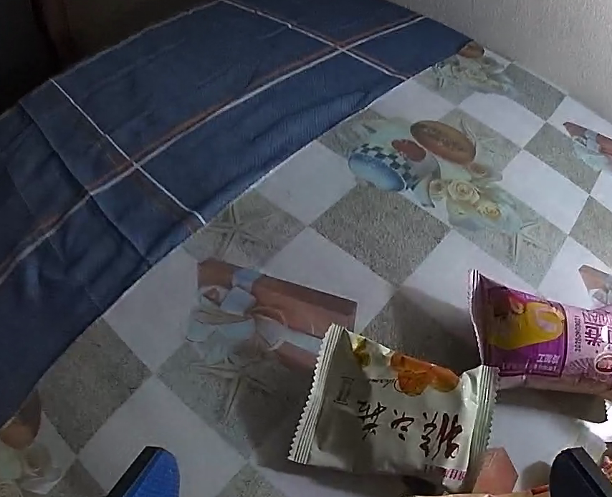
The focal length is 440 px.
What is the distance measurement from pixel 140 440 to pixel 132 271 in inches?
3.93

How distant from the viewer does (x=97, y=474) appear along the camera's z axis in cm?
18.1

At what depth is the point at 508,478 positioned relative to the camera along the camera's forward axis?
0.181 m

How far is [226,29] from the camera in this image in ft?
1.394

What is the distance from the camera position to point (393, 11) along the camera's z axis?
1.519ft

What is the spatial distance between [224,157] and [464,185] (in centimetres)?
16.9

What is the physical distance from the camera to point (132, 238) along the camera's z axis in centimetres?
26.3

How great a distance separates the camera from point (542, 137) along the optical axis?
13.37 inches

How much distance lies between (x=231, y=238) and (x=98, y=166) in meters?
0.132

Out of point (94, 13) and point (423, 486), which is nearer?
point (423, 486)

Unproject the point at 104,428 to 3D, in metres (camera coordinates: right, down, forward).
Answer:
(-0.106, 0.086, 0.195)

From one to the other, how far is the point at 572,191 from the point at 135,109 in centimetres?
35.9

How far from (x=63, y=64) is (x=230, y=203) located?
1.319 meters

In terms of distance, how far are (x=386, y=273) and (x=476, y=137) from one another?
0.157m

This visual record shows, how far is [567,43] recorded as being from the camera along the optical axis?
0.363 m

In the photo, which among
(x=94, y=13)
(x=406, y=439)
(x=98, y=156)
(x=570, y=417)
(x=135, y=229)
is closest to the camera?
(x=406, y=439)

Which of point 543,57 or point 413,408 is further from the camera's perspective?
point 543,57

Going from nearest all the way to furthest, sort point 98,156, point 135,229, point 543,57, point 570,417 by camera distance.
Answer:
1. point 570,417
2. point 135,229
3. point 98,156
4. point 543,57

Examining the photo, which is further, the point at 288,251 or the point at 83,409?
the point at 288,251

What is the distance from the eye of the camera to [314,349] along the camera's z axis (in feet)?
0.729

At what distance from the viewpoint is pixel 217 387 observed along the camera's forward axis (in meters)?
0.210

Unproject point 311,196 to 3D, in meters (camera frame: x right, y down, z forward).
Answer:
(0.003, -0.033, 0.283)

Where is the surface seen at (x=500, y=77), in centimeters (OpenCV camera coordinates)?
(18.6, -17.9, 38.9)
